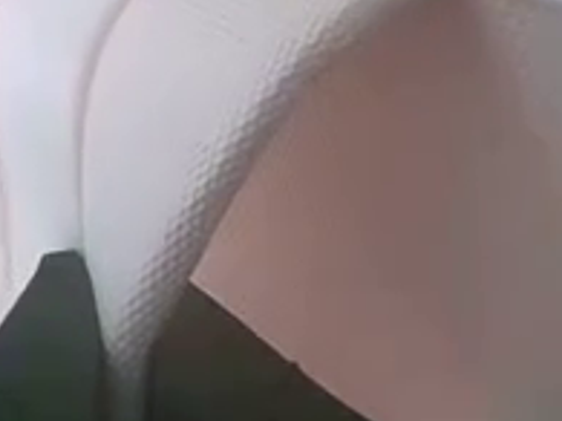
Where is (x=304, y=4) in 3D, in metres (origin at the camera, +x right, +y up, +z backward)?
(0.002, 0.019, -0.091)

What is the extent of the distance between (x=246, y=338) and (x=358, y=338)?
7.1 centimetres

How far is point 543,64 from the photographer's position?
115mm

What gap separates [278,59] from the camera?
0.09m

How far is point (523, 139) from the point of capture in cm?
12.4

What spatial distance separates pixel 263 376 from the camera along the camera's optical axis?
3.07 inches

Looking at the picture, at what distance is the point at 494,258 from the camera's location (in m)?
0.14

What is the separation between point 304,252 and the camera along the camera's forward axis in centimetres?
15.3

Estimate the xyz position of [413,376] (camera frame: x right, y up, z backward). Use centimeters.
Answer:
(1.8, -2.4, -15.2)

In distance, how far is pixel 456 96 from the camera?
0.12 m

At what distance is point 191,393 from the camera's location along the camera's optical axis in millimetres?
75

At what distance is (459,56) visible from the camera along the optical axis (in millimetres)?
120

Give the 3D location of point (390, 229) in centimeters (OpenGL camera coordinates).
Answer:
(1.5, -0.2, -14.5)
